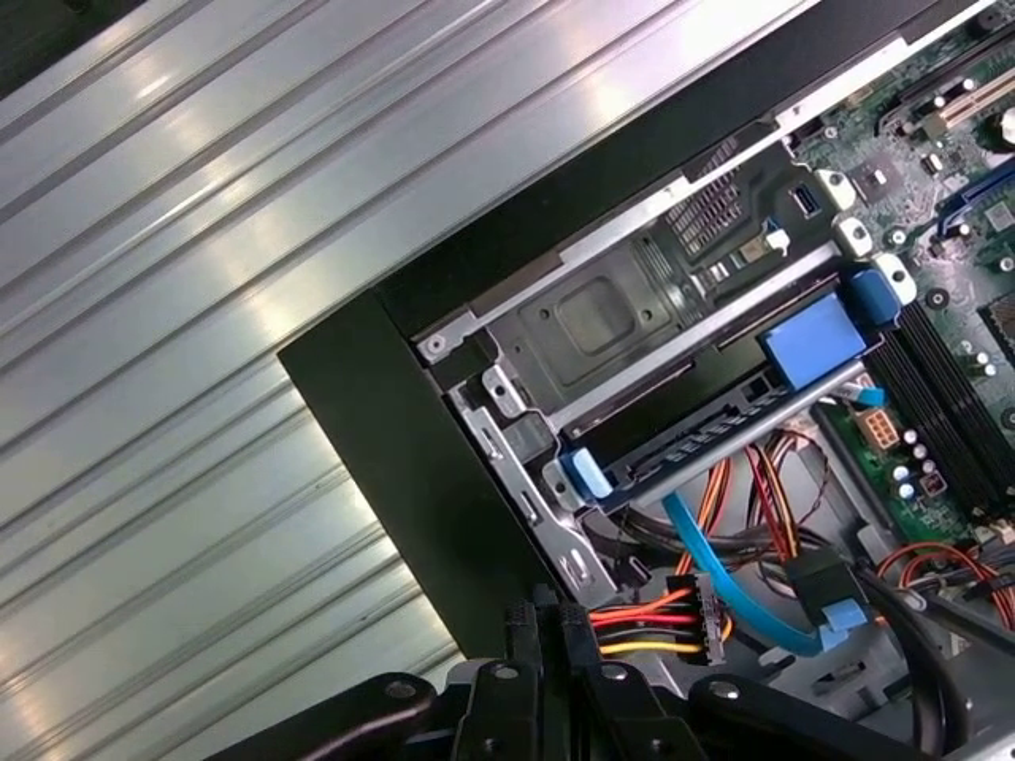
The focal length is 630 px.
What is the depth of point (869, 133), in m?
0.34
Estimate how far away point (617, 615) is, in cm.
17.6
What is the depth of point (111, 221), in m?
0.37
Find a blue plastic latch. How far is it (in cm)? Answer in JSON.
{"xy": [579, 463], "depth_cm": 19.4}
